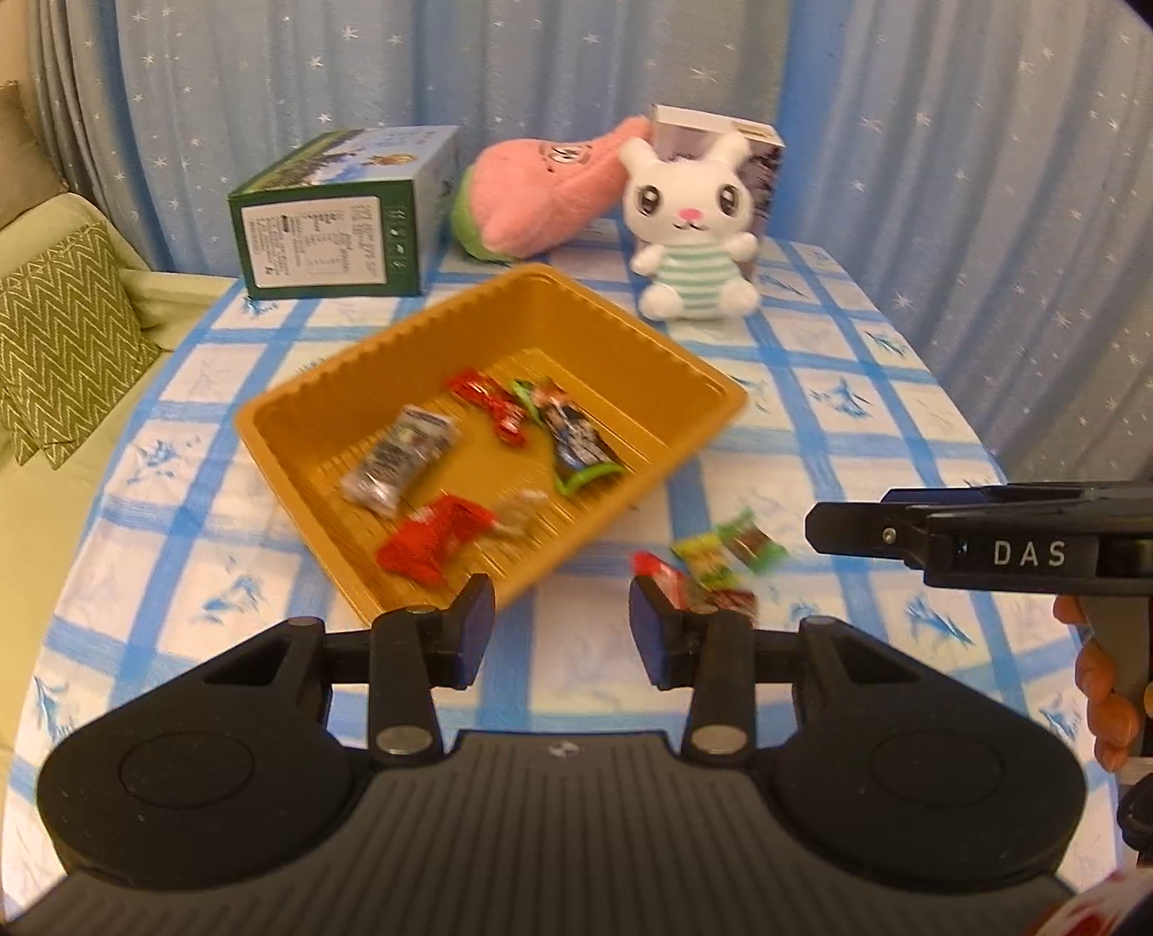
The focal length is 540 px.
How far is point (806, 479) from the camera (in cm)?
38.5
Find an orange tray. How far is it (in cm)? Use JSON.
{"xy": [654, 401], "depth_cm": 39.0}
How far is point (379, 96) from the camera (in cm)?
66.0
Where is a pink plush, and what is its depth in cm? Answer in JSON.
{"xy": [530, 193], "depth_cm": 50.1}
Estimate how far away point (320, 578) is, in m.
0.302
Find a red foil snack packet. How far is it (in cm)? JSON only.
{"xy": [434, 531], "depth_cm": 30.3}
